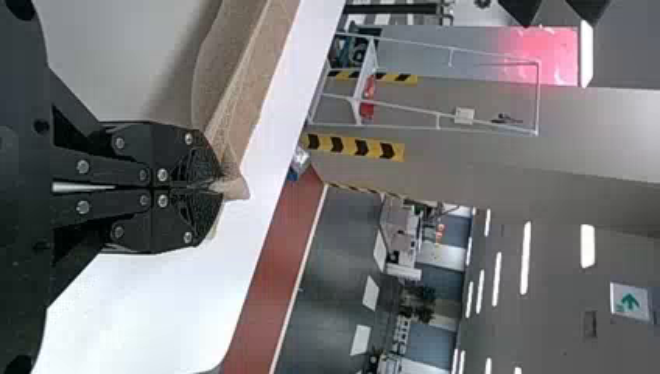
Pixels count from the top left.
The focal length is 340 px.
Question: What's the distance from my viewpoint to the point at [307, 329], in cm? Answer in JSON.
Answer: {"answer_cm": 356.1}

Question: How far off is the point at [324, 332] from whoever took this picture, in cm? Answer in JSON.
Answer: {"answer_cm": 423.0}

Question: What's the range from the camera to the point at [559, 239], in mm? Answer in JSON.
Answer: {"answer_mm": 4542}

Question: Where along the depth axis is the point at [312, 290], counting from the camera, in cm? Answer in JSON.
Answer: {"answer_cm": 351.4}

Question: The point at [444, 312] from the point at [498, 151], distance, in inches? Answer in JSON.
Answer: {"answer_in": 493.5}

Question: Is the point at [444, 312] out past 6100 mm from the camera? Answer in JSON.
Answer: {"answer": true}

